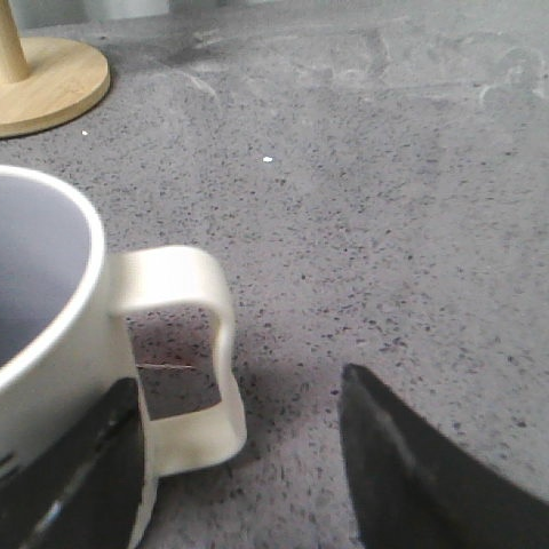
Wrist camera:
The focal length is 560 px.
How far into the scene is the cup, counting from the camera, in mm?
85
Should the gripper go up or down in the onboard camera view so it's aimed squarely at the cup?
up
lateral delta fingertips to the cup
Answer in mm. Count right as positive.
-36
